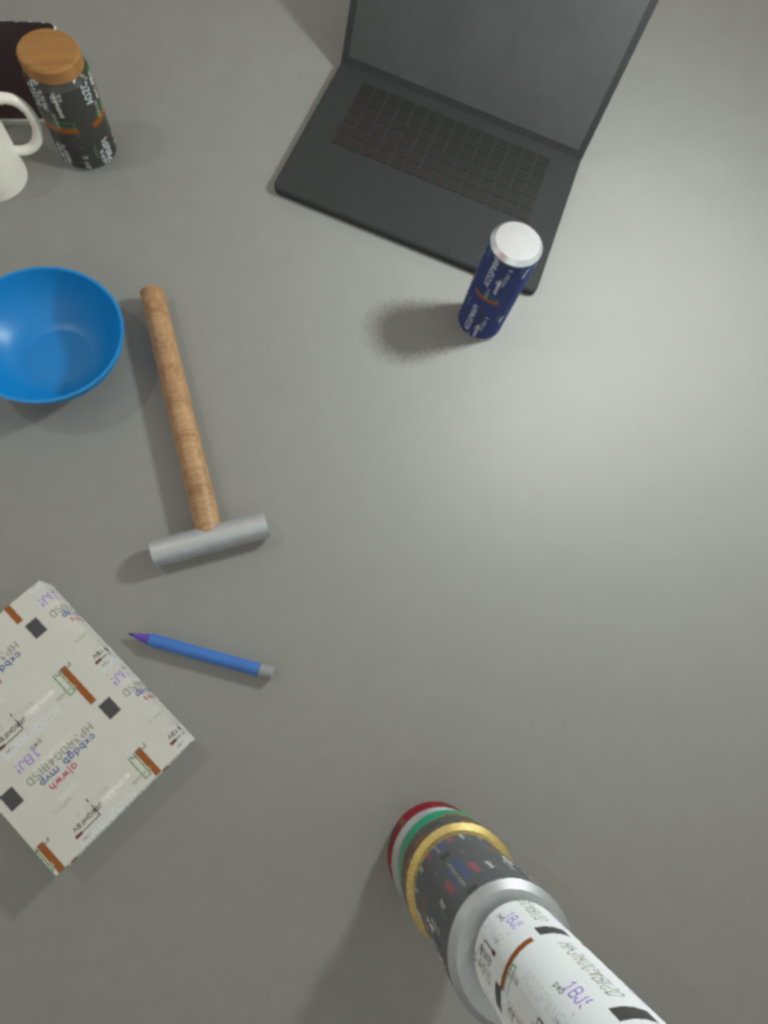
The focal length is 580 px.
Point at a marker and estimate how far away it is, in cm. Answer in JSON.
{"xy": [205, 655], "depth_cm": 53.9}
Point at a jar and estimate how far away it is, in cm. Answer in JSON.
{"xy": [66, 97], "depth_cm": 59.3}
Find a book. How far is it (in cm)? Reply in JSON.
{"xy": [72, 728], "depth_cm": 49.4}
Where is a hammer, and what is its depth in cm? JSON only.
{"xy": [189, 453], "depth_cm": 57.6}
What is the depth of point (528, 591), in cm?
60.8
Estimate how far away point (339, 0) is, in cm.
80.9
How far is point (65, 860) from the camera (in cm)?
46.7
